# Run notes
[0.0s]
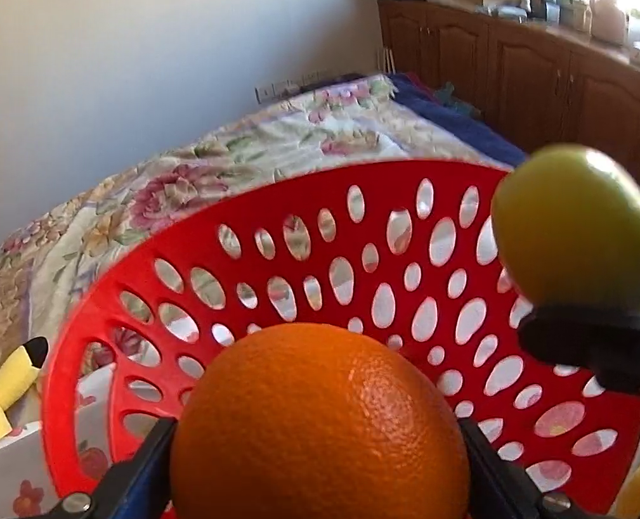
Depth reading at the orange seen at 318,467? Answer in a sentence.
The camera is 66 millimetres from the orange seen at 318,467.

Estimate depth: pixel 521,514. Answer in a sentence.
The depth is 59 millimetres.

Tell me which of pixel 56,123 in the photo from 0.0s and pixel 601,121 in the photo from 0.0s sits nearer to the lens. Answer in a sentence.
It looks like pixel 601,121 in the photo from 0.0s is nearer.

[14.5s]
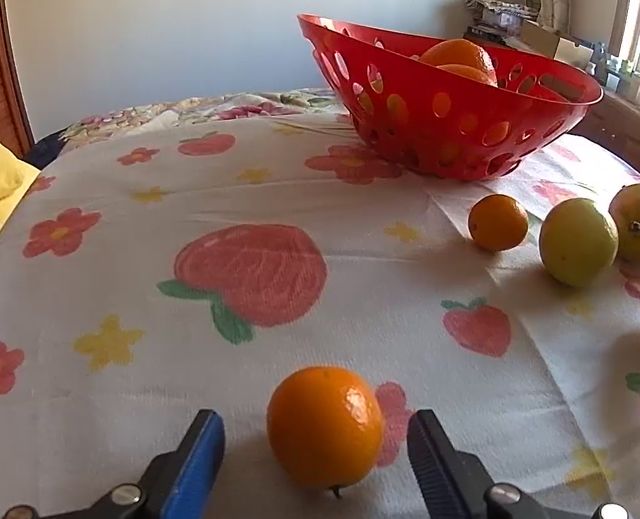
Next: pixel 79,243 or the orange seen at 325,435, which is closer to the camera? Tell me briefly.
The orange seen at 325,435.

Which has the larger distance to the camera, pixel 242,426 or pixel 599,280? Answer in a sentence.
Pixel 599,280 is further away.

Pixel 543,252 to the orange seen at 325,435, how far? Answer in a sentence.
It comes to 164 millimetres.

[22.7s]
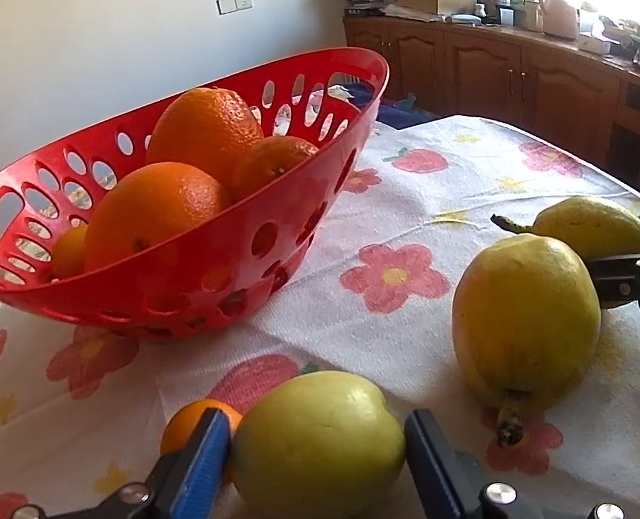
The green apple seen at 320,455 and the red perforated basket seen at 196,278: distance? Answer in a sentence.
It comes to 68 millimetres.

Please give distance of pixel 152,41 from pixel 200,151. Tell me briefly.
1846 millimetres

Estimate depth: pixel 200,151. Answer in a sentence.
That's 206 millimetres.

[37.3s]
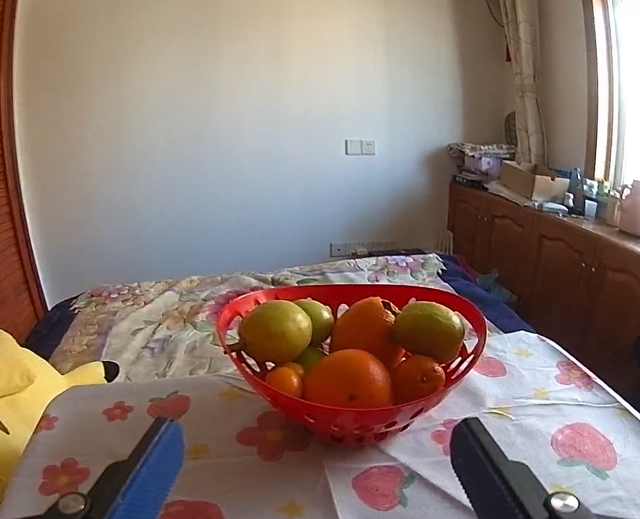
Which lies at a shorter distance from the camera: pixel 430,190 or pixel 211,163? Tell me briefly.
Closer: pixel 211,163

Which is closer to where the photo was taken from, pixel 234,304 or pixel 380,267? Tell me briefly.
Looks like pixel 234,304.

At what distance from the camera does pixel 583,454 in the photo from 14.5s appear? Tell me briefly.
Around 116 millimetres.

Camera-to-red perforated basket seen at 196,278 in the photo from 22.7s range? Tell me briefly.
Depth: 122 millimetres.

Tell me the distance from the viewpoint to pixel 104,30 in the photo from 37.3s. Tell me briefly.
Roughly 1590 millimetres from the viewpoint.

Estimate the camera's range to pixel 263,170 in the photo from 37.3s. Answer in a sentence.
Its depth is about 2075 millimetres.

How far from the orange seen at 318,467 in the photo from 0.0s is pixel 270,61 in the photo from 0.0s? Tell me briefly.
Roughly 2040 millimetres in a straight line.

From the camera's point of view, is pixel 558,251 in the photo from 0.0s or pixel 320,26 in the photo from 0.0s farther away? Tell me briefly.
Farther: pixel 320,26 in the photo from 0.0s

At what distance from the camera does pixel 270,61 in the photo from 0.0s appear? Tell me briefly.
About 1794 millimetres from the camera.

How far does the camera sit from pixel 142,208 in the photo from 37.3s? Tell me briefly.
Around 1974 millimetres.

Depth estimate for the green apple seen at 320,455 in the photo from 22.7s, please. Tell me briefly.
About 91 millimetres from the camera.

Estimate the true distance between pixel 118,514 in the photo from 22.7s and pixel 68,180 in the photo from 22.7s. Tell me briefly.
Close to 255 millimetres.

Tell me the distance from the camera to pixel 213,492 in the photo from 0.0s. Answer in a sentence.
I'd estimate 67 millimetres.

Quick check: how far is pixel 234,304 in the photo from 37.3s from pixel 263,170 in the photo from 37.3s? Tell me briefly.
About 1793 millimetres, straight-line.

